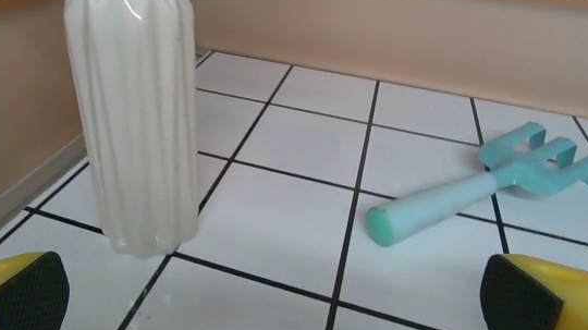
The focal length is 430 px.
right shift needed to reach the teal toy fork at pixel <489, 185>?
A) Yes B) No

A

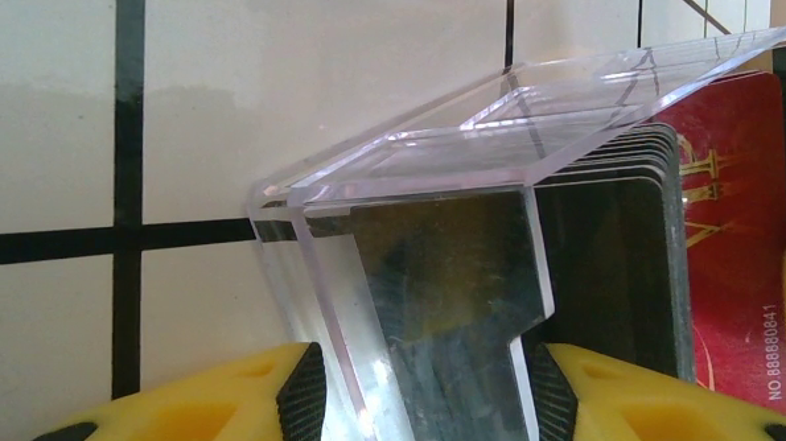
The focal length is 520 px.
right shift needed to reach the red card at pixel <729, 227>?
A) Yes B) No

A

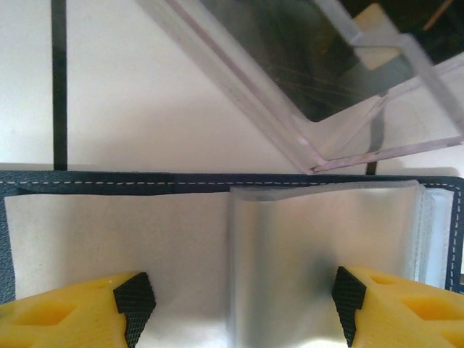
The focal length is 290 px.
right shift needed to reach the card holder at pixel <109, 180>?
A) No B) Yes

A

